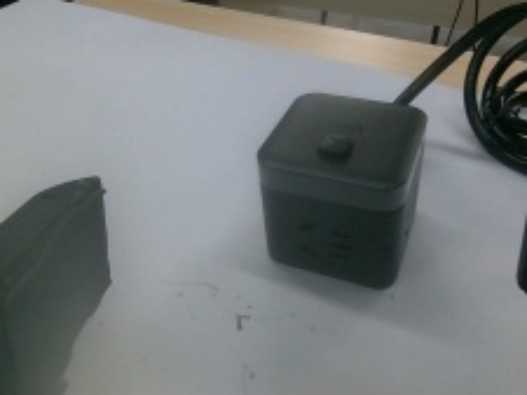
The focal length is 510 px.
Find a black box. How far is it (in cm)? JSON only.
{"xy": [340, 150], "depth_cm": 19.3}
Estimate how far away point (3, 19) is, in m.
0.518
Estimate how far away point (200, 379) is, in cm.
18.8
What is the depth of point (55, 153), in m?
0.317
